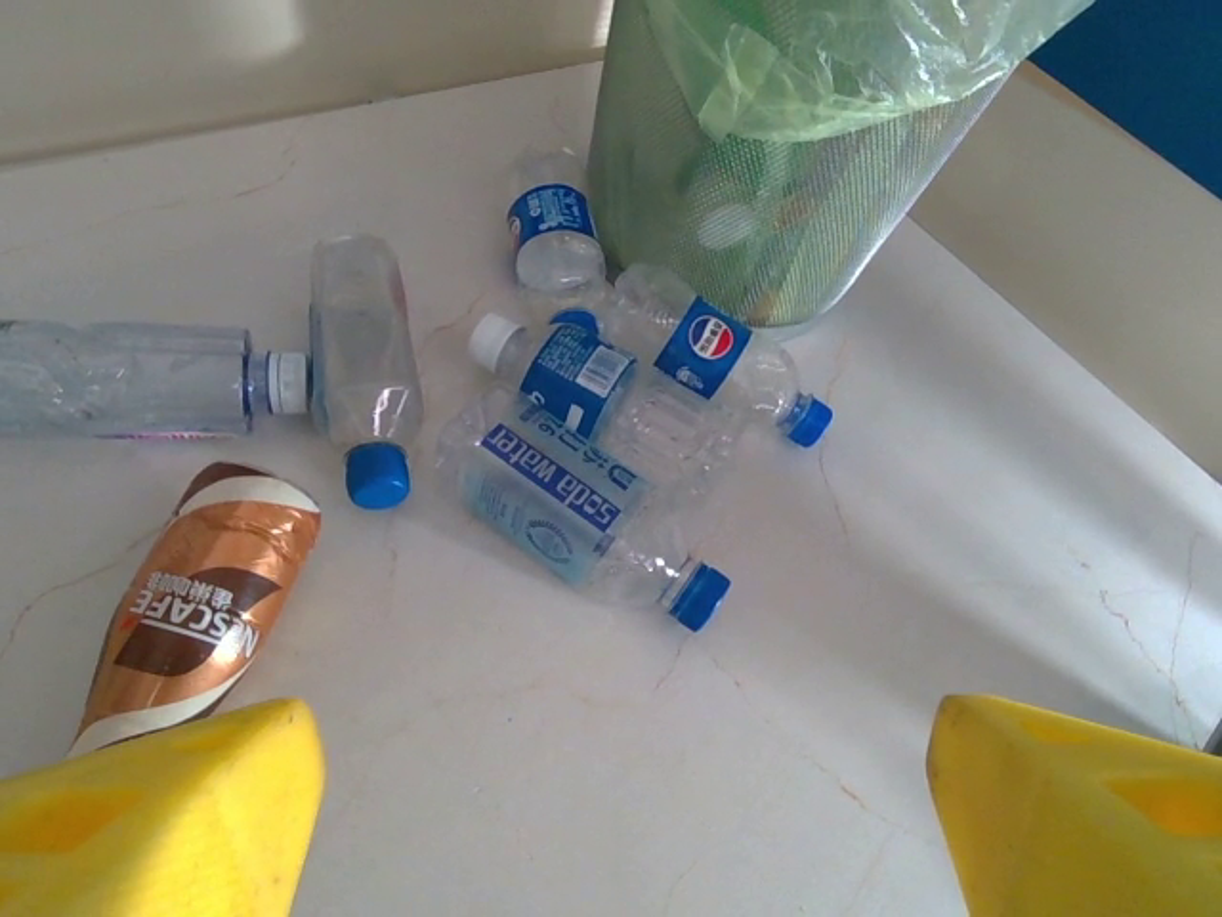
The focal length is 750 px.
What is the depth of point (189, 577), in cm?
29.7
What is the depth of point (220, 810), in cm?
7.3
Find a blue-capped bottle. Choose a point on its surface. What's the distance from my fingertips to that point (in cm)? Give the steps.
Where the fingertips would meet: at (624, 736), depth ≈ 9.4 cm
Blue-capped bottle: at (558, 253), depth ≈ 47.4 cm
Ahead = object depth − fingertip depth = 47.4 − 9.4 = 38.0 cm
Right of the fingertips ≈ -3.5 cm
Down from the fingertips ≈ -16.4 cm
Straight-line distance = √(ahead² + right² + down²) = √(38.0² + (-3.5)² + (-16.4)²) = 41.5 cm
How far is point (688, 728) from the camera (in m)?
0.369
